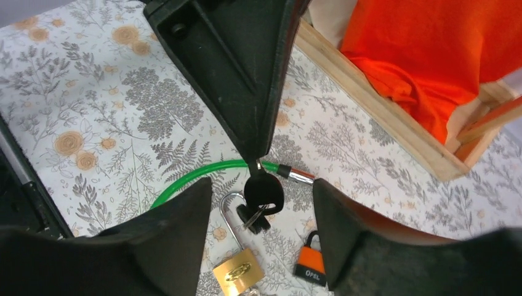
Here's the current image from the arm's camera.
Q1. Looking at this shot, are the fingertips on the right side of the brass padlock @ (238, 274)? (yes/no)
A1. yes

Q2. Gripper stays still; the orange padlock @ (309, 271) moves. Left or right in the image to align?
A2. left

